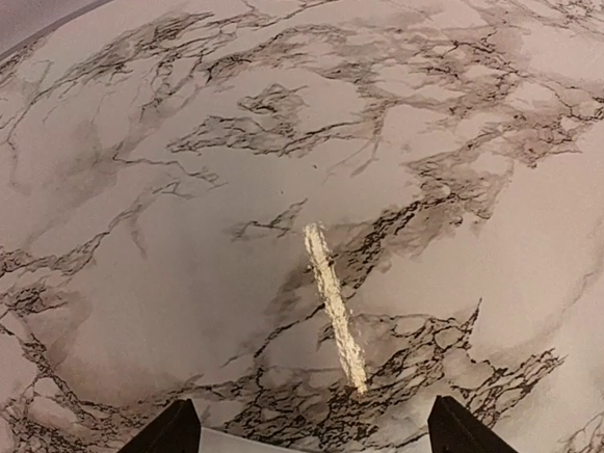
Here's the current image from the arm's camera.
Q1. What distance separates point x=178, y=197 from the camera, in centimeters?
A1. Approx. 15.6cm

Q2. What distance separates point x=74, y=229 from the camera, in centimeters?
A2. Approx. 15.3cm

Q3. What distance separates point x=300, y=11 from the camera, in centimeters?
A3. Approx. 19.0cm

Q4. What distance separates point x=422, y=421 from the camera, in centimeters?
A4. Approx. 12.5cm

